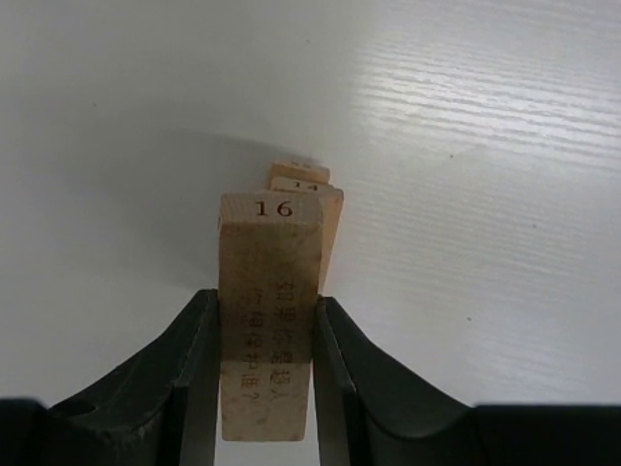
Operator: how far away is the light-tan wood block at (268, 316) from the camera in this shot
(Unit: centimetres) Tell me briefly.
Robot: Looks like 13.5 cm.
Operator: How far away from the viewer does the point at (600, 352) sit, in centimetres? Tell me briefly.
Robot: Approximately 27.7 cm.
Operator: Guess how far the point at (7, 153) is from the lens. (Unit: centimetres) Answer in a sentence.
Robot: Its depth is about 25.3 cm.
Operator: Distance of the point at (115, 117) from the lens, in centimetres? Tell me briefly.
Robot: About 24.7 cm from the camera.
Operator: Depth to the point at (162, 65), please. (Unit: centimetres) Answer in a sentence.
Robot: It's 23.9 cm away.
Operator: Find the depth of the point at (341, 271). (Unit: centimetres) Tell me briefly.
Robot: Estimated at 26.7 cm.
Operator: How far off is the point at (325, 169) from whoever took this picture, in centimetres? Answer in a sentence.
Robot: That's 24.2 cm.
